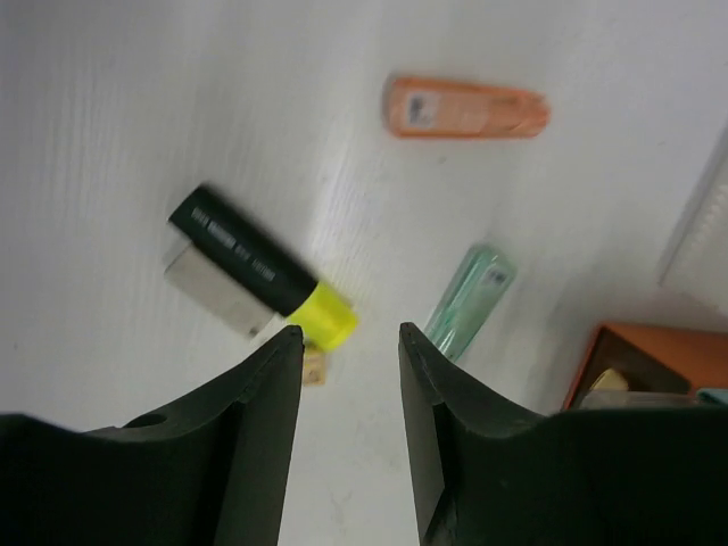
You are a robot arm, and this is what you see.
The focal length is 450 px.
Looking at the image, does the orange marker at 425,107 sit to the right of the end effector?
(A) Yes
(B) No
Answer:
A
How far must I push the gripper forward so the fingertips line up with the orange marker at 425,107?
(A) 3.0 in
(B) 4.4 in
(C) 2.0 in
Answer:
B
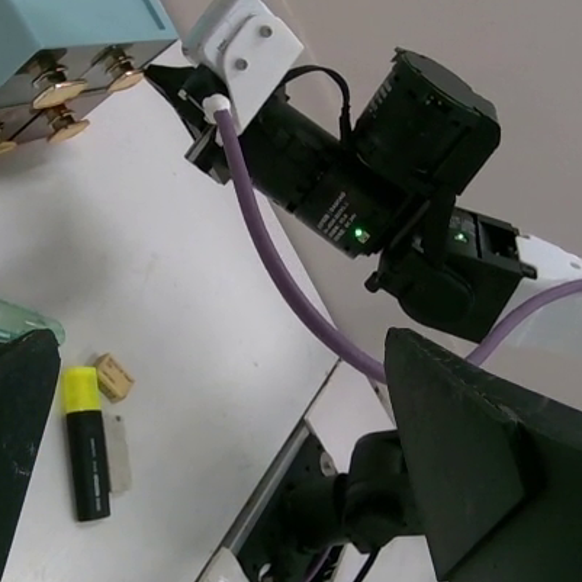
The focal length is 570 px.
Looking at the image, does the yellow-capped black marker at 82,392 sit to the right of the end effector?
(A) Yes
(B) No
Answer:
B
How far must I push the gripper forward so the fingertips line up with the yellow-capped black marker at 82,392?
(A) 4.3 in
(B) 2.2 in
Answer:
A
